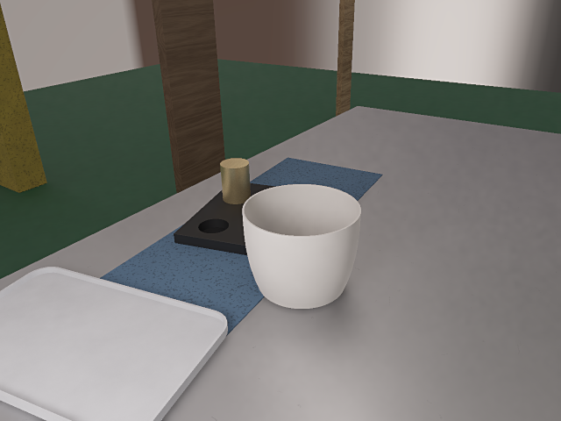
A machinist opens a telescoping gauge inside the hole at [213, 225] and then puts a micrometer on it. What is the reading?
4.7 cm
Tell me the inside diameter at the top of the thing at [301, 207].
13.8 cm
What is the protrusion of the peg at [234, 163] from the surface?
6.4 cm
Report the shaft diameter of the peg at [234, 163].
4.8 cm
